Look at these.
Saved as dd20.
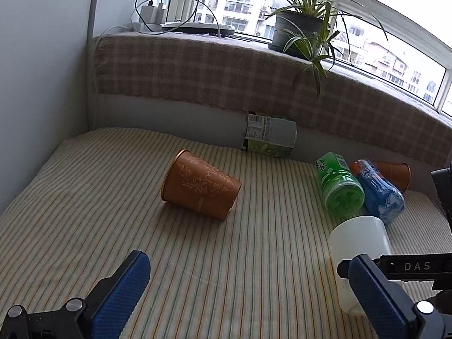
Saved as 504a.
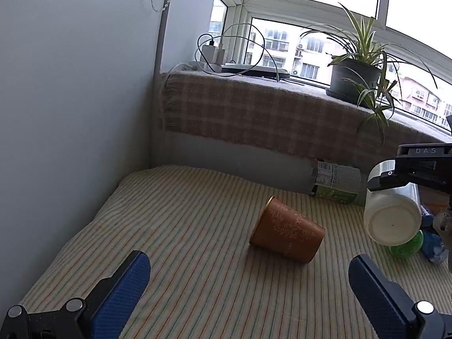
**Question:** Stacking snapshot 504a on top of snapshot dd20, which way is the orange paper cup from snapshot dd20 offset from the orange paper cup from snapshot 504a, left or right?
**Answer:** left

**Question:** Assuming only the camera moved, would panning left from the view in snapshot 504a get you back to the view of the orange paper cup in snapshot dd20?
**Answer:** no

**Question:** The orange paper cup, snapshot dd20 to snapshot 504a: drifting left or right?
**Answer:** right

